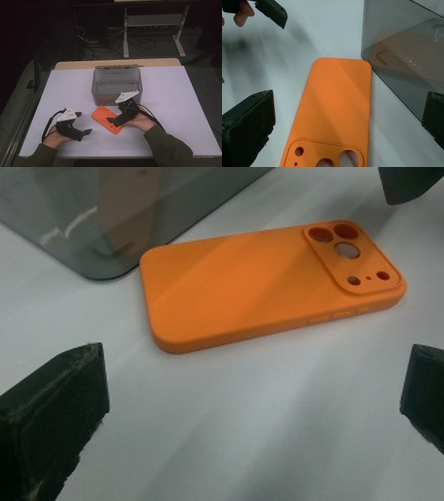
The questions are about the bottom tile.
Q1. wondering how long the case seen at column 266, row 284 is
Report lengths in cm. Just the number.
A1. 15.0

Q2. How far does the camera sit from the case seen at column 266, row 284 (cm)? Just the number.
A2. 17.4

